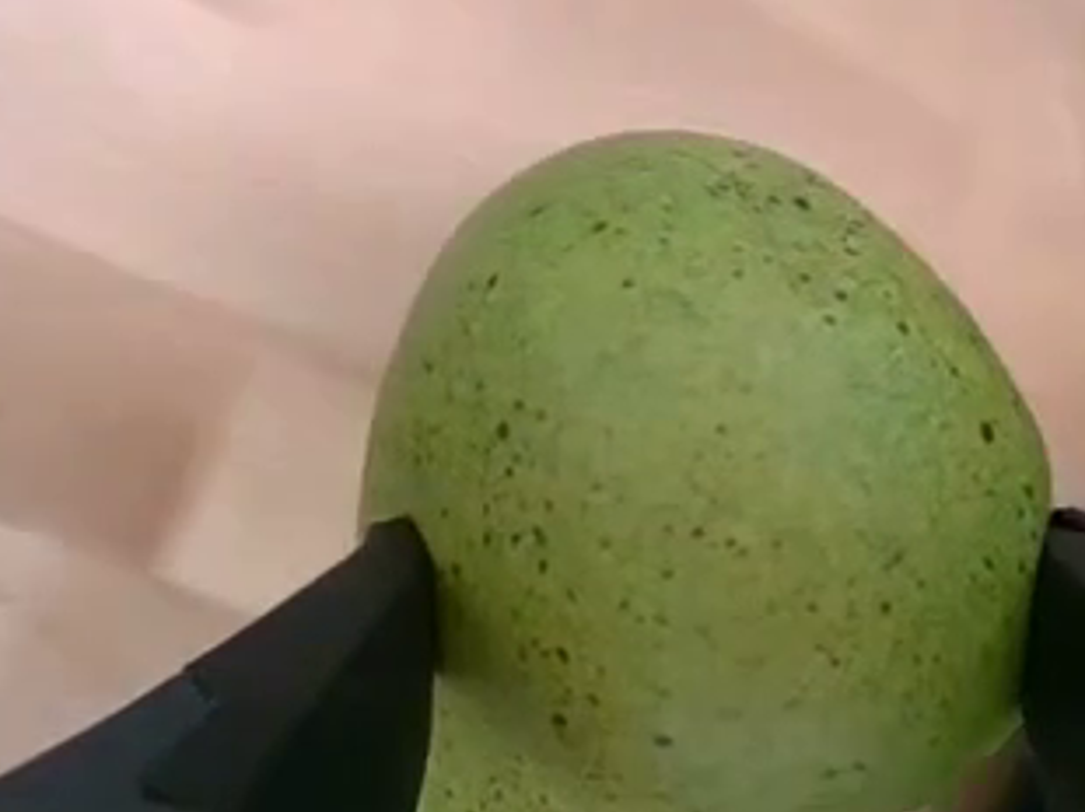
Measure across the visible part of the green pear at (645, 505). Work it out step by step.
Actual span ≈ 5.6 cm
Endpoints: (418, 527), (1049, 468)
Span in the image = sqrt((1049 - 418)^2 + (527 - 468)^2) = 634 px
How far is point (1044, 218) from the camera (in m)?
0.244
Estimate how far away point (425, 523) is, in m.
0.097
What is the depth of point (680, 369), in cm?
9.0
